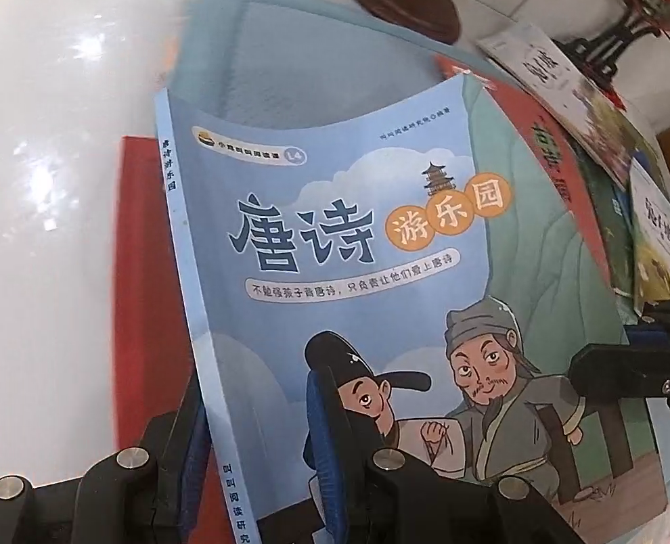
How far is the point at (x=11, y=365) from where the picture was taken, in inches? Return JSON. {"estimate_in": 6.1}
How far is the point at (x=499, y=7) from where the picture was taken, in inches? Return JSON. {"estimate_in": 19.0}
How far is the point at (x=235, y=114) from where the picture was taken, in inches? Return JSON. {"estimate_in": 9.4}
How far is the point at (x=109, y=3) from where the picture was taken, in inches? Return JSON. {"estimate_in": 9.7}
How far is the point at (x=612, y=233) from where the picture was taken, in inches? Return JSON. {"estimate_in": 14.8}
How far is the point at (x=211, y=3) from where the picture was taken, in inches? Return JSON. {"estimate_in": 10.8}
